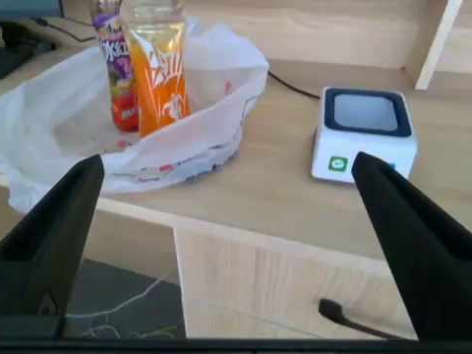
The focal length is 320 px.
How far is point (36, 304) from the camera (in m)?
0.07
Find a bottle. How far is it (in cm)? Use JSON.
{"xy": [154, 25], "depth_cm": 30.6}
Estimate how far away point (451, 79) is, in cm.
57.7
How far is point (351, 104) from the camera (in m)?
0.38
